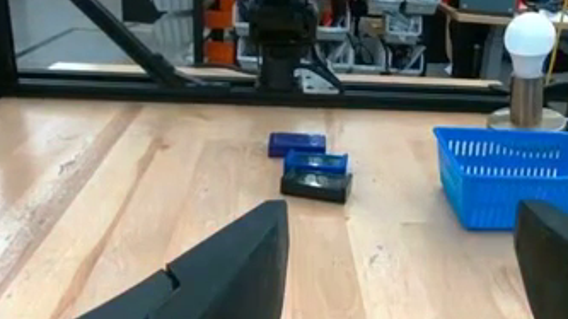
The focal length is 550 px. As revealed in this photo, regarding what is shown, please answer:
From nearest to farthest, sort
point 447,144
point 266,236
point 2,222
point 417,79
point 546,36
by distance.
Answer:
point 266,236 → point 2,222 → point 447,144 → point 546,36 → point 417,79

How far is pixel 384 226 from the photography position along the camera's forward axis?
18.20 inches

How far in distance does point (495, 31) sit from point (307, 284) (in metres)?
2.276

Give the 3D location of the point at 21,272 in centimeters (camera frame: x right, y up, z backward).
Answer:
(-17.7, -7.6, -40.1)

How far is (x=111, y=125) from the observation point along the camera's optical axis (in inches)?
26.32

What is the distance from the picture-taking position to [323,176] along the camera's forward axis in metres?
0.518

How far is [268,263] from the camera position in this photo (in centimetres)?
8.9

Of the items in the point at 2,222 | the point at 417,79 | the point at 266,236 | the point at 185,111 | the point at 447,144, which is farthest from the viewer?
the point at 417,79

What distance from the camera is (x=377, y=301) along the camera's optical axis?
371mm

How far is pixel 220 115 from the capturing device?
708 millimetres

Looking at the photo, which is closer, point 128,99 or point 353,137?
point 353,137

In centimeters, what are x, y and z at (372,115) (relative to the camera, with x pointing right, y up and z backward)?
(11.9, 5.9, -72.7)

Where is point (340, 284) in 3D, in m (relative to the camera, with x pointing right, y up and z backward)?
(0.040, -0.086, -0.390)

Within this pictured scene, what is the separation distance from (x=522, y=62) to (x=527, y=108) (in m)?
0.058

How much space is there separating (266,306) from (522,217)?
0.162 ft

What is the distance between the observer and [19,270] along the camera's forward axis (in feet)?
1.323

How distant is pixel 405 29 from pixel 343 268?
2.070 metres

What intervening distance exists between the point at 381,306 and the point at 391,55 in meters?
2.150

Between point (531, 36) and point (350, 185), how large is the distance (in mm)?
289

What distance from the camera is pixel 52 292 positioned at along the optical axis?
38.1 centimetres

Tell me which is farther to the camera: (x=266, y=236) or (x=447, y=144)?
(x=447, y=144)

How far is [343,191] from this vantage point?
0.495m
